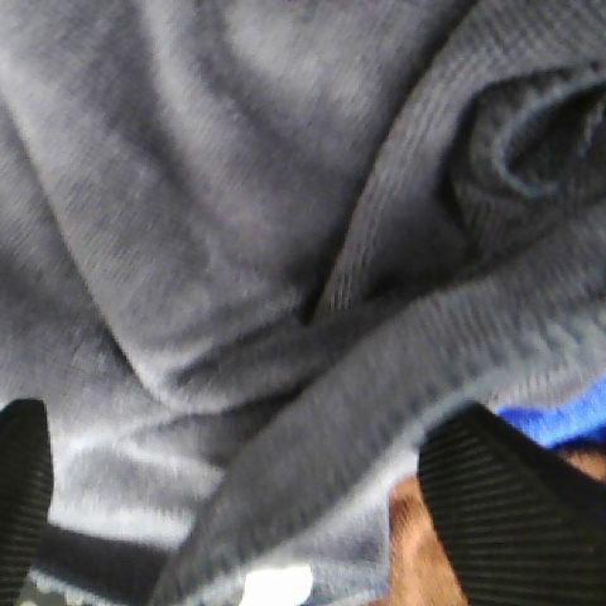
- side-to-side offset of the towel at (145, 190) from fingertips
- 1.6 cm to the left
- Tell me the sideways offset of the small white tag at (277, 585) relative to the end effector.
- 1.2 cm to the right
- State the up/down offset of the towel at (145, 190) from the gripper's pointing line in the gripper's frame.
Options: 4.4 cm down | 4.4 cm up
- 4.4 cm up
- What forward distance along the approach axis separates the fingertips from the small white tag at (277, 585)?
Options: 3.1 cm | 1.7 cm
- 1.7 cm
